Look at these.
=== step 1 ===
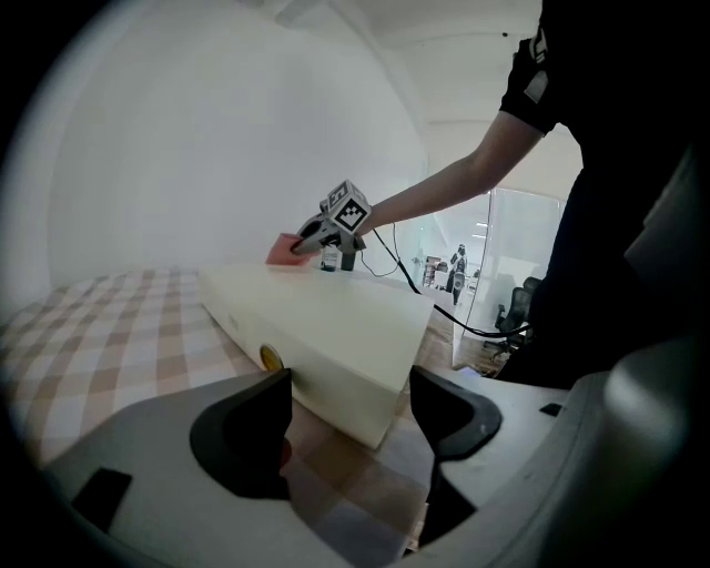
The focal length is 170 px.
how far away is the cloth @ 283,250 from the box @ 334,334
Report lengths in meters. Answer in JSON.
{"value_m": 0.328}
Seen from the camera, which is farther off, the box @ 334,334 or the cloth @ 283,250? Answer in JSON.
{"value": "cloth"}
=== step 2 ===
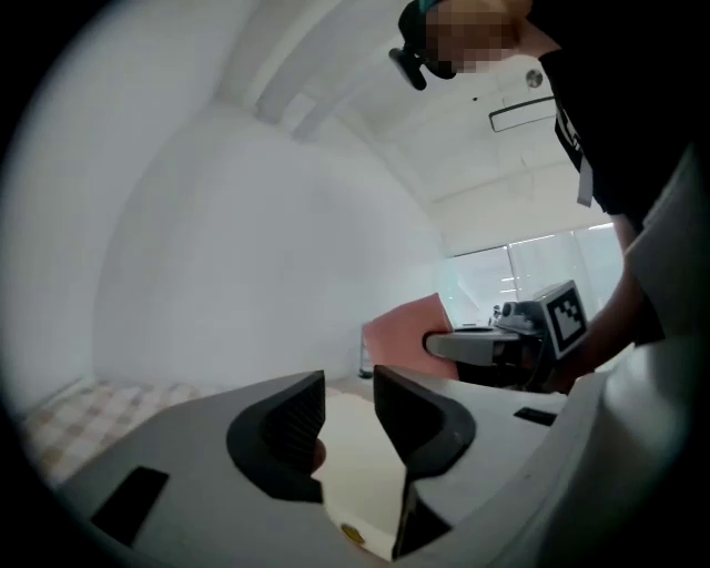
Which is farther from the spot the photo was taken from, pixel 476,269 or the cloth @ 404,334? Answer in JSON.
{"value": "pixel 476,269"}
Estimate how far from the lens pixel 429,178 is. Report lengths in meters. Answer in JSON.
{"value_m": 1.983}
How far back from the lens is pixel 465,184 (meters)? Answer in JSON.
{"value_m": 1.956}
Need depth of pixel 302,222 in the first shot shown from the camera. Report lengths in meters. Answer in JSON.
{"value_m": 0.714}
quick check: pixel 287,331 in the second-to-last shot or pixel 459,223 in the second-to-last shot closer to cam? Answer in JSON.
{"value": "pixel 287,331 in the second-to-last shot"}
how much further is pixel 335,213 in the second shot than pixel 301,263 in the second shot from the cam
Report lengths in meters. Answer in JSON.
{"value_m": 0.178}
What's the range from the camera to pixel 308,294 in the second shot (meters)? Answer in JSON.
{"value_m": 0.678}
